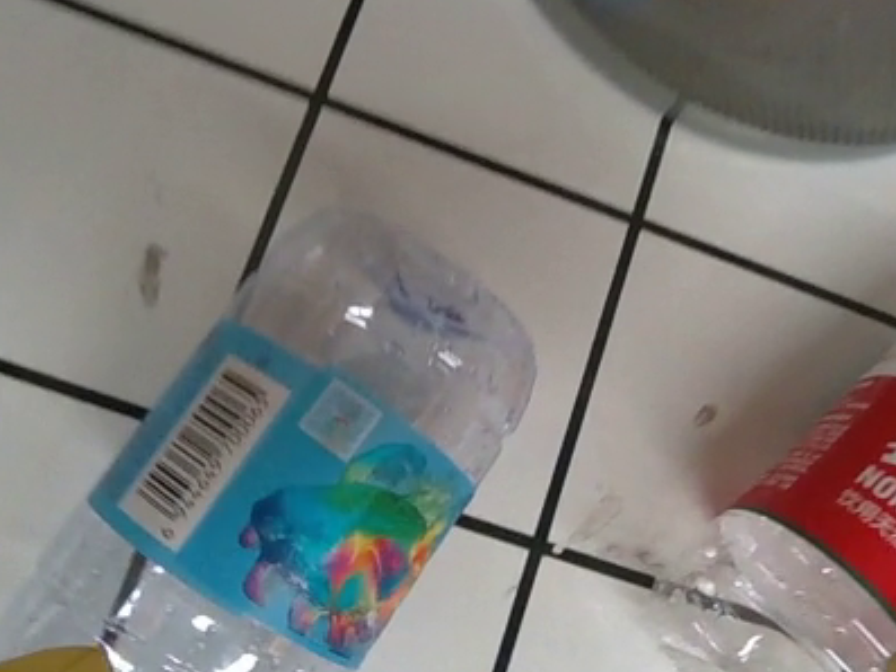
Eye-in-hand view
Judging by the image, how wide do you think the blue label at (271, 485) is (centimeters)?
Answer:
6 centimeters
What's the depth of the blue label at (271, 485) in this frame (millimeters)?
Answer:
171 millimeters
